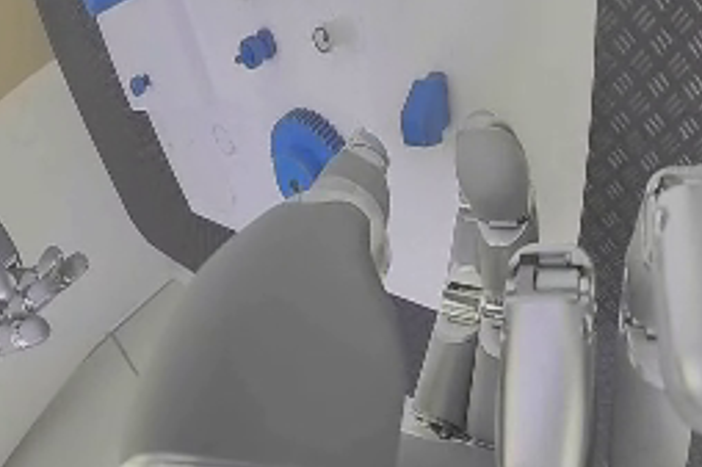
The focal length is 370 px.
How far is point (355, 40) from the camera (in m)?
0.153
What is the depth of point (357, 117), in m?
0.176
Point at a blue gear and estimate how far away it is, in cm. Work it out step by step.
Position in the image: (302, 142)
Edge pixels: (276, 175), (322, 119)
Size in the image = √((322 - 276)² + (175 - 119)²) = 72 px
Physical size ≈ 4.0 cm
Distance from the camera = focal length · physical size / size in the image = 370 · 4.0 / 72 = 20.6 cm
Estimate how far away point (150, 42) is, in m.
0.224
